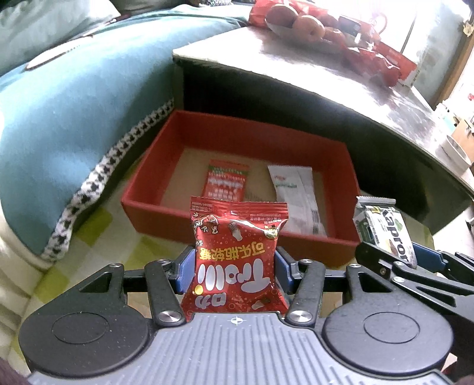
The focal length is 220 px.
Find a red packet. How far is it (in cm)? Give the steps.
Position in the image: (226, 179)
Endpoints: (207, 177), (244, 184)
Apparent size = √((244 - 207)² + (184 - 177)²) = 38 px
Actual size ≈ 5.5 cm
Depth = focal length · actual size / apparent size = 220 · 5.5 / 38 = 31.8 cm
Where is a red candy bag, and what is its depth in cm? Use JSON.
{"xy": [236, 234], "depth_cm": 14.4}
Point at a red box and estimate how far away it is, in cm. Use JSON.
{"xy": [171, 173], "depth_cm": 32.3}
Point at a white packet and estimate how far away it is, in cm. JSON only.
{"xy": [293, 186], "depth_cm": 31.2}
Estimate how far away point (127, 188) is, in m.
0.220
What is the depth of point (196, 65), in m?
0.298
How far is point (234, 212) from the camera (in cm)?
15.5
